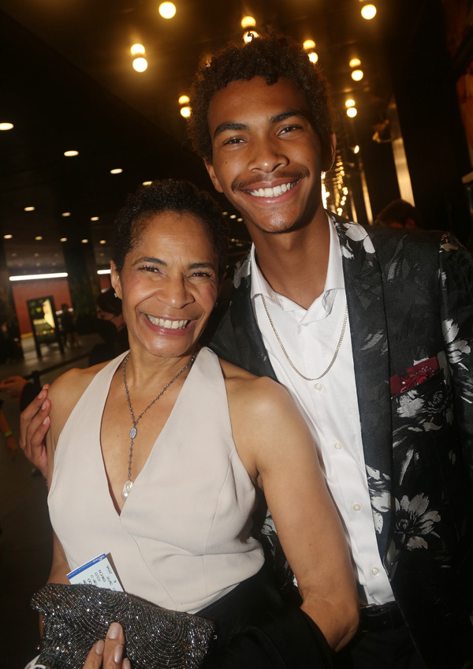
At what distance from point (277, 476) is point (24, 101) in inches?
158

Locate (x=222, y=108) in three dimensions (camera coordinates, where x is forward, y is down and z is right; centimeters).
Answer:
(166, -74, -5)

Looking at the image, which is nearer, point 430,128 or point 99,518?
point 99,518

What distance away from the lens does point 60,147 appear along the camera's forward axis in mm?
5027

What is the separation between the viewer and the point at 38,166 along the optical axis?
5.07 metres

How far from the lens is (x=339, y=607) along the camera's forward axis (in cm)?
121

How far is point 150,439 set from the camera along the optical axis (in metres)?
1.45

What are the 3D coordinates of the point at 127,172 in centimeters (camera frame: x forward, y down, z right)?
(671, -215, -145)

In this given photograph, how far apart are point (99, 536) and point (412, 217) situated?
3814 millimetres

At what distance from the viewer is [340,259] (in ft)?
4.99

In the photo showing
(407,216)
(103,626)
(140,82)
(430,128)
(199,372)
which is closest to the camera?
(103,626)

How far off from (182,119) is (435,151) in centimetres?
376

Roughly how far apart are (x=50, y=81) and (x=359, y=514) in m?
4.05

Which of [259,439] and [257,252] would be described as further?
[257,252]

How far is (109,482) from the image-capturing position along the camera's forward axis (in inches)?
55.6

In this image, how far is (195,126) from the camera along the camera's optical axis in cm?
198

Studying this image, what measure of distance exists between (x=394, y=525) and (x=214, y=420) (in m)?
0.56

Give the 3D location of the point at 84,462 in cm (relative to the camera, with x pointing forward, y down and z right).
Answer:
(143, 36, -43)

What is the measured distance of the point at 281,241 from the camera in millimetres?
1524

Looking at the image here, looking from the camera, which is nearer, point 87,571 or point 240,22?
point 87,571

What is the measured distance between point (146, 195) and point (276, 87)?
21.6 inches

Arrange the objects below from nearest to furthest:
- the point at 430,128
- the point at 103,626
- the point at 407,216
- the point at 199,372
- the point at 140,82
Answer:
the point at 103,626, the point at 199,372, the point at 407,216, the point at 430,128, the point at 140,82

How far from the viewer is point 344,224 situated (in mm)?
1574
